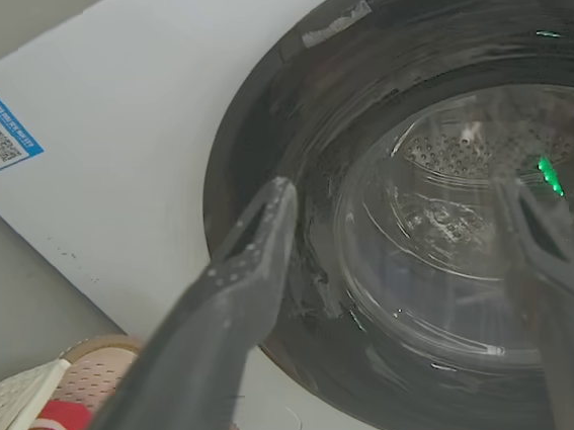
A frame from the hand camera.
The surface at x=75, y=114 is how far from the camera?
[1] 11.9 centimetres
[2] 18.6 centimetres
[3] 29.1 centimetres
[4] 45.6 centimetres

4

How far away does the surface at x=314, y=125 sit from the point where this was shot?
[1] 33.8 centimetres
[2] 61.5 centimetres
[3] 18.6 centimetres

1

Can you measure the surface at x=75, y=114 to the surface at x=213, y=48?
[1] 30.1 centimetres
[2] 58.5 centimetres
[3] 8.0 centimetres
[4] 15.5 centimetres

4

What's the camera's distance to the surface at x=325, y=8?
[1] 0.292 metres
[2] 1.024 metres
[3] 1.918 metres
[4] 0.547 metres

1

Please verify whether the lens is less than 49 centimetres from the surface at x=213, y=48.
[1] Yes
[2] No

1

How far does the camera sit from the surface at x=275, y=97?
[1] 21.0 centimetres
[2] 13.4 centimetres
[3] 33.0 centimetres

3

